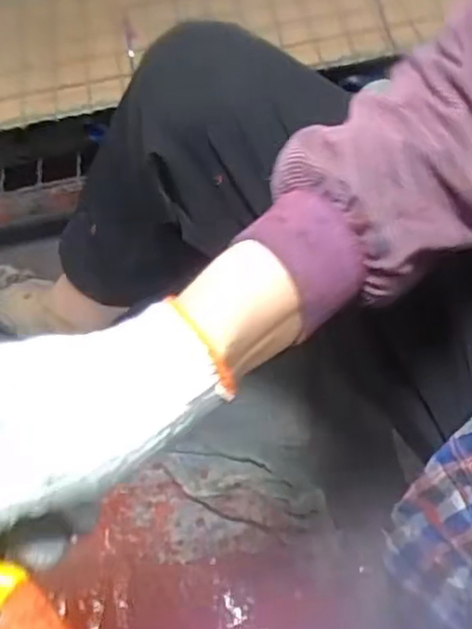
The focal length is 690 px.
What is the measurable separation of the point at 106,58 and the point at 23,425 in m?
0.57

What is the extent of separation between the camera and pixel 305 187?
31.1 centimetres

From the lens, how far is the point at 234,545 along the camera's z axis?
2.322 feet

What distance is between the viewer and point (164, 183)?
448mm

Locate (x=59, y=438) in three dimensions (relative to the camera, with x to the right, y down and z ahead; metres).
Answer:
(-0.063, 0.044, 0.254)

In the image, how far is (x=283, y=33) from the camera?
70.4cm

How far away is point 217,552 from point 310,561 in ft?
0.30

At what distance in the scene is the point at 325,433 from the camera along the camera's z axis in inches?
29.78

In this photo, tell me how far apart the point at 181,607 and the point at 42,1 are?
0.64 metres

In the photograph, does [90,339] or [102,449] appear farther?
[90,339]

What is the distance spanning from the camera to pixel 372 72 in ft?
2.29

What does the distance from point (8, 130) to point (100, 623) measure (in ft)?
1.64

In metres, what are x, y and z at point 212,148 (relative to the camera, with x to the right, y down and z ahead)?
(-0.015, -0.104, 0.427)

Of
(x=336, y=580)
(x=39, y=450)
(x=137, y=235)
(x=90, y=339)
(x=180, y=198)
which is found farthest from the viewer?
(x=336, y=580)

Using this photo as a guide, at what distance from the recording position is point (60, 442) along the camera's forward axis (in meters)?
0.25

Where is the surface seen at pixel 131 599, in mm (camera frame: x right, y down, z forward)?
(-101, 277, 701)

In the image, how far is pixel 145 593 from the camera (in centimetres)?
70.0

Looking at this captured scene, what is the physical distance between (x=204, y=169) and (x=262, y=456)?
1.294 ft

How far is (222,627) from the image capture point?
695 millimetres

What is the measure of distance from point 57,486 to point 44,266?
2.427ft

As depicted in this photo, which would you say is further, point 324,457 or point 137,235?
point 324,457

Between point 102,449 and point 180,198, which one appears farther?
point 180,198

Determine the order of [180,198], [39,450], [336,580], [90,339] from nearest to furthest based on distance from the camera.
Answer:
[39,450]
[90,339]
[180,198]
[336,580]
